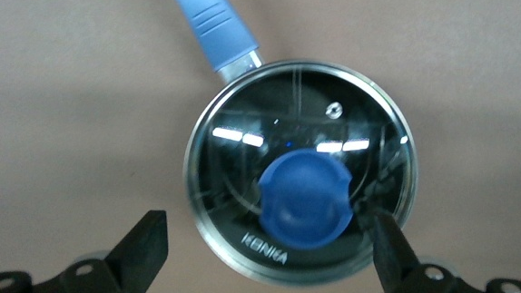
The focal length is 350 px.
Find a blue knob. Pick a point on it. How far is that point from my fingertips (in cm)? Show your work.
Where the fingertips would meet: pixel (271, 233), depth ≈ 16.4 cm
Blue knob: pixel (303, 197), depth ≈ 21.4 cm
Ahead = object depth - fingertip depth = 21.4 - 16.4 = 5.0 cm
Right of the fingertips ≈ 1.7 cm
Down from the fingertips ≈ -0.4 cm
Total distance = √(ahead² + right² + down²) = √(5.0² + 1.7² + (-0.4)²) = 5.3 cm
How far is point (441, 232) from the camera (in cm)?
35.8
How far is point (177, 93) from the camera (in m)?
0.337
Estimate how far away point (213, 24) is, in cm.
24.8
